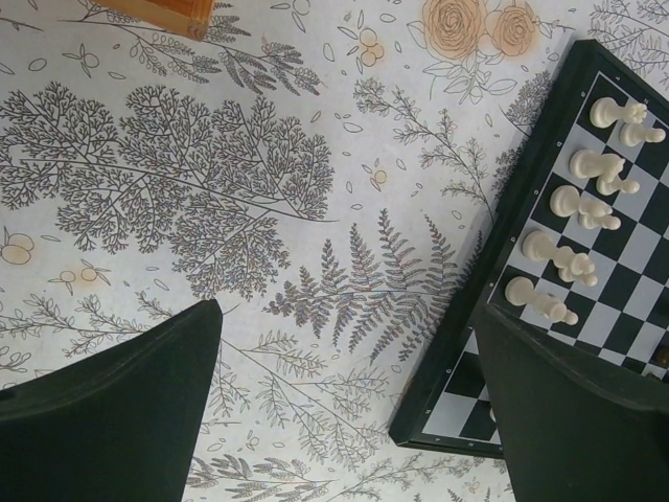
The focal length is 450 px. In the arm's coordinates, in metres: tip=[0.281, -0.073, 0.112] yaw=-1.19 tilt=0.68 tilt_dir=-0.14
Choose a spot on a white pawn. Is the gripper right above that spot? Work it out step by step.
White pawn: at (636, 133)
Going straight down, the gripper lands at: (279, 237)
Gap right in the picture ≈ 0.223 m
Gap up in the picture ≈ 0.054 m
Picture right, in the arm's axes = (cos(yaw), sin(yaw)) = (cos(-1.19), sin(-1.19)) = (0.372, -0.928)
Picture up, in the arm's axes = (-sin(yaw), cos(yaw)) = (0.928, 0.372)
Move = gap right × picture right + gap up × picture up = 0.223 × (0.372, -0.928) + 0.054 × (0.928, 0.372) = (0.133, -0.187) m
Target = tip + move = (0.281, -0.073) + (0.133, -0.187) = (0.414, -0.260) m
Distance to move = √(0.133² + (-0.187)²) = 0.229 m
Lined up (within 0.02 m)? 0.229 ≥ 0.02, so no
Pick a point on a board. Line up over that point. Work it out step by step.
Board: at (654, 256)
Going straight down, the gripper lands at: (279, 237)
Gap right in the picture ≈ 0.279 m
Gap up in the picture ≈ -0.036 m
Picture right, in the arm's axes = (cos(yaw), sin(yaw)) = (cos(-1.19), sin(-1.19)) = (0.372, -0.928)
Picture up, in the arm's axes = (-sin(yaw), cos(yaw)) = (0.928, 0.372)
Move = gap right × picture right + gap up × picture up = 0.279 × (0.372, -0.928) + (-0.036) × (0.928, 0.372) = (0.070, -0.272) m
Target = tip + move = (0.281, -0.073) + (0.070, -0.272) = (0.351, -0.345) m
Distance to move = √(0.070² + (-0.272)²) = 0.281 m
Lined up before moving (within 0.02 m)? 0.281 ≥ 0.02, so no
